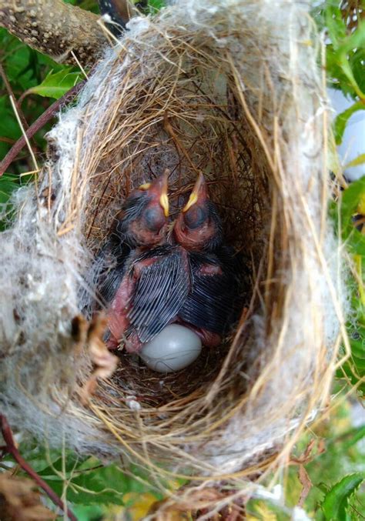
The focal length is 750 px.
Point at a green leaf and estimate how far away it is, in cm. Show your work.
Pixel: (56, 84)
Edge pixels: (29, 93), (80, 75)
Apparent span = √((80 - 29)² + (93 - 75)²) = 54 px
True span ≈ 1.4 cm
Distance = focal length · true span / apparent span = 750 · 1.4 / 54 = 19.4 cm
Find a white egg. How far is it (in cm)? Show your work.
Pixel: (172, 349)
Edge pixels: (143, 360), (199, 338)
Apparent span = √((199 - 143)² + (360 - 338)²) = 60 px
True span ≈ 1.5 cm
Distance = focal length · true span / apparent span = 750 · 1.5 / 60 = 18.8 cm
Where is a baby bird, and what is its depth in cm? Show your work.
Pixel: (142, 269)
Edge pixels: (135, 351), (150, 183)
Apparent span = √((150 - 135)² + (351 - 183)²) = 169 px
True span ≈ 4.3 cm
Distance = focal length · true span / apparent span = 750 · 4.3 / 169 = 19.1 cm
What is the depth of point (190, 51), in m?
0.186
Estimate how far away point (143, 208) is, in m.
0.192
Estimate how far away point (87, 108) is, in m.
0.181
